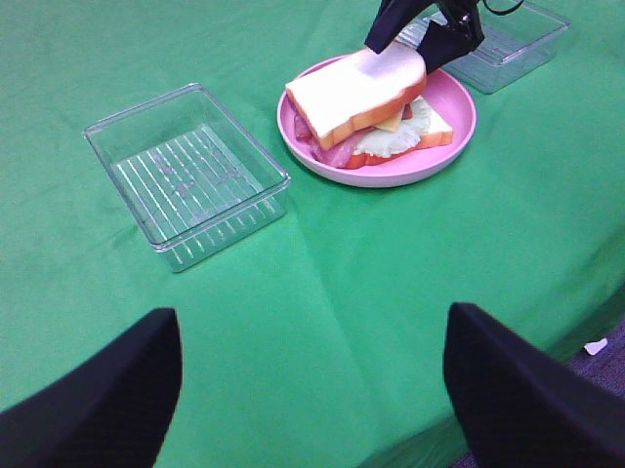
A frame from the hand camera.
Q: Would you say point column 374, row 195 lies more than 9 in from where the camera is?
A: yes
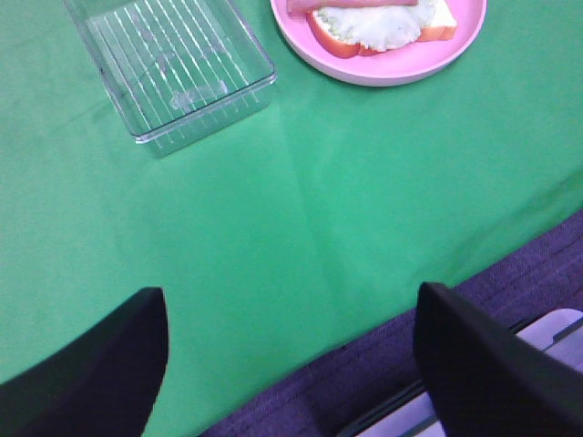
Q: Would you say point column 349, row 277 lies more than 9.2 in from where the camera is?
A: yes
